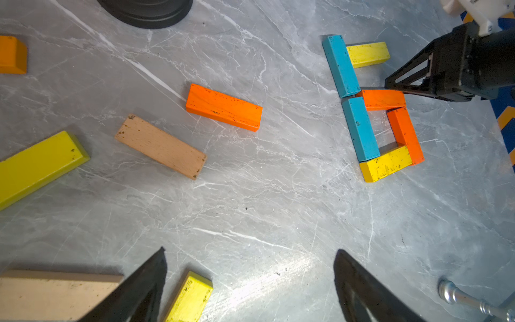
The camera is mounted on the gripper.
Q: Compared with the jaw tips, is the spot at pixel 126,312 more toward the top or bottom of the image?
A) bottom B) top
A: A)
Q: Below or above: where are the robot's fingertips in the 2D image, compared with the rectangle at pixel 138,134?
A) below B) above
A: A)
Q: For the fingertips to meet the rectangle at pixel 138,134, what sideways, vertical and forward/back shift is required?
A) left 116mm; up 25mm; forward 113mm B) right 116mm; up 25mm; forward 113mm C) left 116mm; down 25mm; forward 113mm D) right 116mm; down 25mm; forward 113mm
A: A)
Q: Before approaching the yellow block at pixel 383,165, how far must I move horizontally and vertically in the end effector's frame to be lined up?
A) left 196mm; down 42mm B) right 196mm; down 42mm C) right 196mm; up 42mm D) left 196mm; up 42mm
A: B)
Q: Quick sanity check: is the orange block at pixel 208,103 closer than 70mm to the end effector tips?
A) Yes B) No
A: B)
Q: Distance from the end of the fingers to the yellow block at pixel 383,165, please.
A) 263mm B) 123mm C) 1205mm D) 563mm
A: A)
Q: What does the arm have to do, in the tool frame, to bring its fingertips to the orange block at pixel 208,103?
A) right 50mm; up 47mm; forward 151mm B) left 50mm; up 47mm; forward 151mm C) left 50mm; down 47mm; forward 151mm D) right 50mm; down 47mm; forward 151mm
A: B)
